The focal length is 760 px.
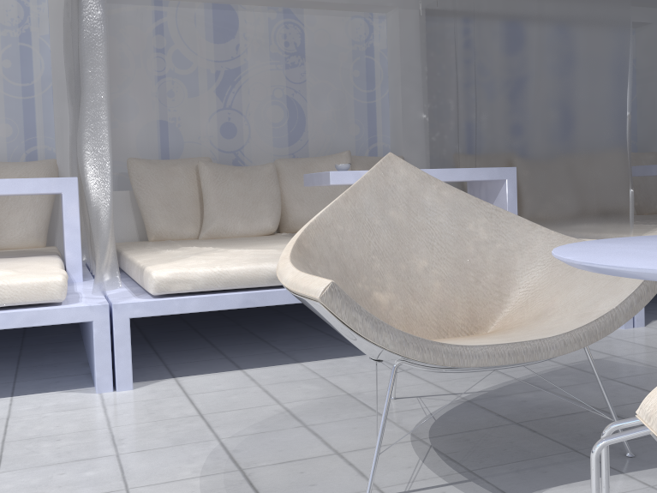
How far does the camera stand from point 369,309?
6.54 ft

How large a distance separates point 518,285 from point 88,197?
1459 mm

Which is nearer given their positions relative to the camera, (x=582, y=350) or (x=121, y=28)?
(x=582, y=350)

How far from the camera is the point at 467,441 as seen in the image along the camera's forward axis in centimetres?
193

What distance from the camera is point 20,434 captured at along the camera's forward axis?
2.17 meters

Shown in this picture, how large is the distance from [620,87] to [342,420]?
2093mm

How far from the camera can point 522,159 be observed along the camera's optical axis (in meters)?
4.07

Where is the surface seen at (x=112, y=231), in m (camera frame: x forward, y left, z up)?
(2.67, 0.75, 0.05)

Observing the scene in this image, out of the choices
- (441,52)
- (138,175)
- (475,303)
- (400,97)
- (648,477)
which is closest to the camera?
(648,477)

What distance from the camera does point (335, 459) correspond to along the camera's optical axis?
185 centimetres

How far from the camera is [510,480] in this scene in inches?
65.7

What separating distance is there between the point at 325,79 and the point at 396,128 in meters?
0.59

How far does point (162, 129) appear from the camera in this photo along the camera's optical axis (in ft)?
15.7

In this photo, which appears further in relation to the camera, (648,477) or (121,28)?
(121,28)

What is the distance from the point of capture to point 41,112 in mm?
4538

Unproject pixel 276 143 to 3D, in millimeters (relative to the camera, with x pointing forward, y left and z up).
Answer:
(5036, 346, 683)

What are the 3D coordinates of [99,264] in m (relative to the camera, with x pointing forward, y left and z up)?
(2.53, 0.75, -0.06)

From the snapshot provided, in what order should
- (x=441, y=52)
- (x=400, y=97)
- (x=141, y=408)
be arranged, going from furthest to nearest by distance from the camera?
(x=400, y=97) > (x=441, y=52) > (x=141, y=408)

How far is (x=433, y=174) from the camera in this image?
386 centimetres

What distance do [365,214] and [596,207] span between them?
71.9 inches

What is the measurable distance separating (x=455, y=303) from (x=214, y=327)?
1.97m

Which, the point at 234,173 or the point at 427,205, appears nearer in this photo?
the point at 427,205

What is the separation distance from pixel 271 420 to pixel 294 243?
576 millimetres
